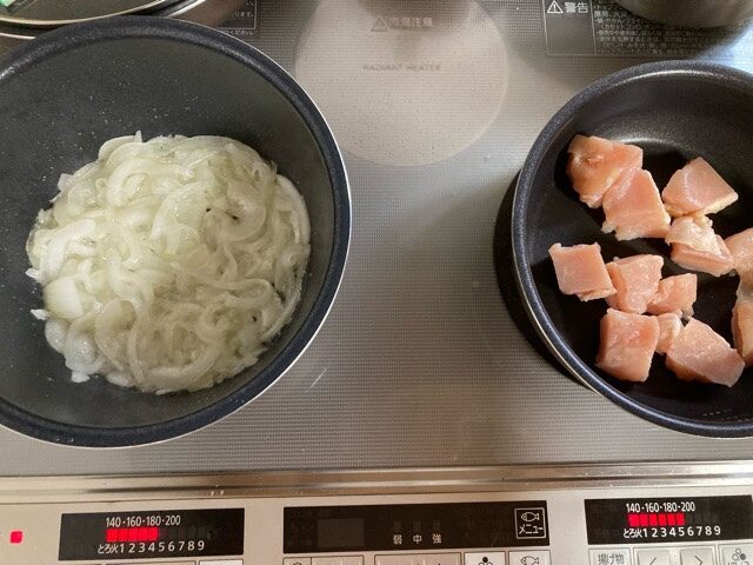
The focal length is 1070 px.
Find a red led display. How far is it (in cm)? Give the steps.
Location: (655, 519)
Endpoints: (627, 519), (684, 518)
Span in the image = sqrt((684 - 627)^2 + (519 - 518)^2) = 57 px
True span ≈ 3.4 cm
Distance from the camera = focal length * true span / span in the image = 1070 * 3.4 / 57 = 63.8 cm
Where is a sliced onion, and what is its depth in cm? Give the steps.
Location: (168, 261)
Endpoints: (37, 316), (302, 203)
Span in the image = sqrt((302 - 37)^2 + (316 - 203)^2) = 288 px
True span ≈ 17.9 cm
Distance from the camera = focal length * true span / span in the image = 1070 * 17.9 / 288 = 66.5 cm
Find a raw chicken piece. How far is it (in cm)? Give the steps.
Location: (704, 356)
Endpoints: (673, 341), (741, 373)
Span in the image = sqrt((741 - 673)^2 + (373 - 341)^2) = 75 px
True span ≈ 4.6 cm
Distance from the camera = focal length * true span / span in the image = 1070 * 4.6 / 75 = 65.6 cm
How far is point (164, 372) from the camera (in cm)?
63.6
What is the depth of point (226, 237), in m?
0.662
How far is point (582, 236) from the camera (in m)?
0.685
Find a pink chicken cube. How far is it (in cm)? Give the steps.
Location: (599, 166)
Endpoints: (572, 181), (635, 146)
Span in the image = sqrt((635 - 572)^2 + (181 - 146)^2) = 72 px
True span ≈ 4.6 cm
Distance from the camera = focal length * true span / span in the image = 1070 * 4.6 / 72 = 68.4 cm
